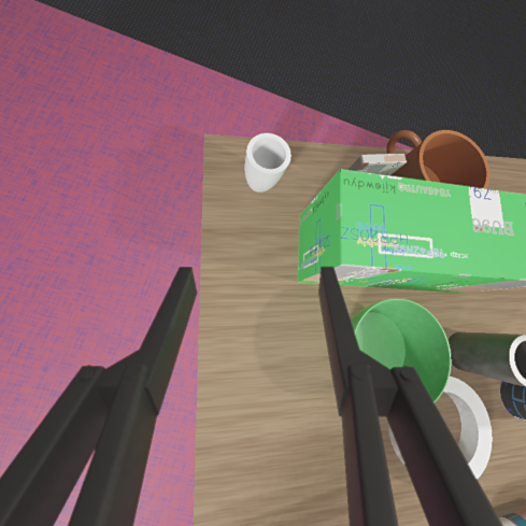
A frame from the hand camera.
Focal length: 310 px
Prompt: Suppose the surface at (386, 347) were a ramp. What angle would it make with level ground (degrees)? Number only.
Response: 0

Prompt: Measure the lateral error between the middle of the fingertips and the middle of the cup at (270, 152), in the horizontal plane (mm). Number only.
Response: 146

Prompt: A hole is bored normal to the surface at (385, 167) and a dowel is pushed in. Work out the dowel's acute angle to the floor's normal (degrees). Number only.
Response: 88

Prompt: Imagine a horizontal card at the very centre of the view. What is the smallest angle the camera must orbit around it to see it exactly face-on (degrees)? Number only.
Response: 13

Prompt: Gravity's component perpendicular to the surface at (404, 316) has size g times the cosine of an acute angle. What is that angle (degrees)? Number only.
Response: 76

